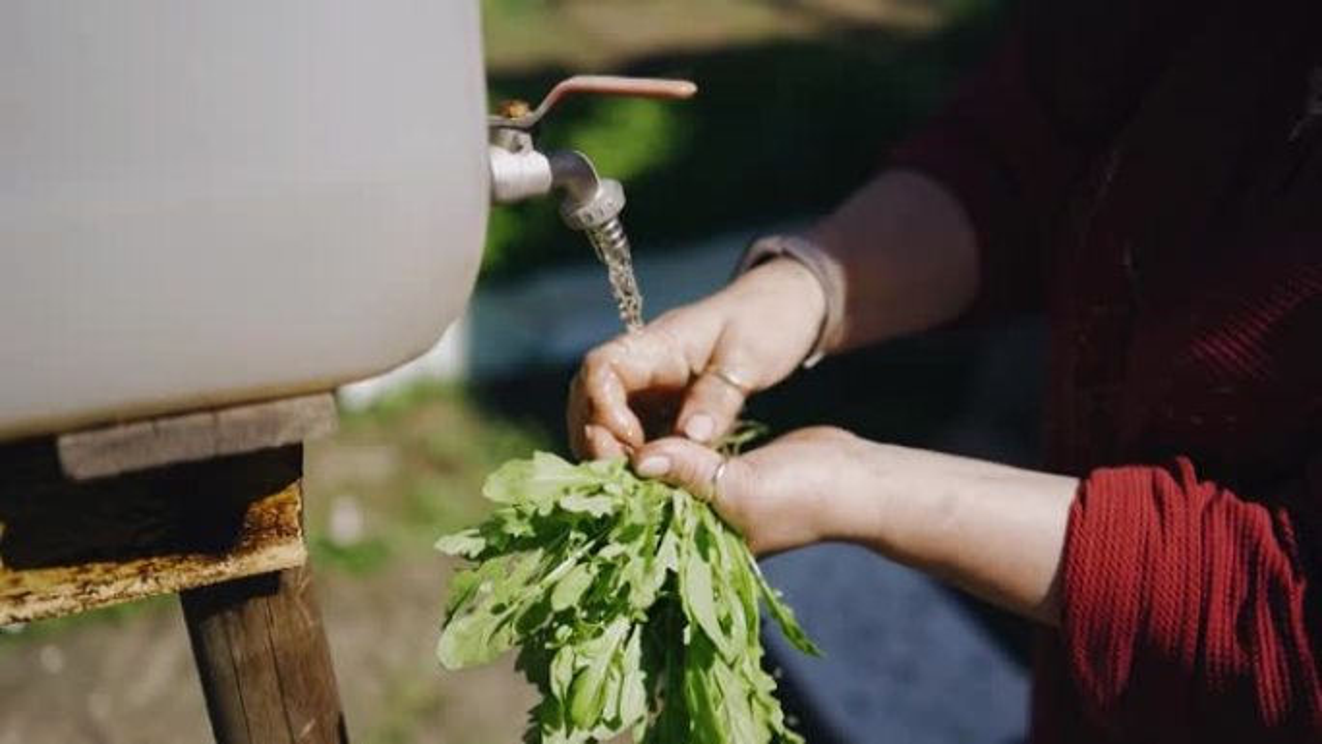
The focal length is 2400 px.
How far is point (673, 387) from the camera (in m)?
1.400
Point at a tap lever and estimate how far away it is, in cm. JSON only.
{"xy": [592, 87], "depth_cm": 116.8}
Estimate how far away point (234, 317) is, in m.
1.006
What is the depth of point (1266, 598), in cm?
120.4
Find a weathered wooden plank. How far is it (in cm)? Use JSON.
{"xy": [196, 435], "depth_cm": 105.1}
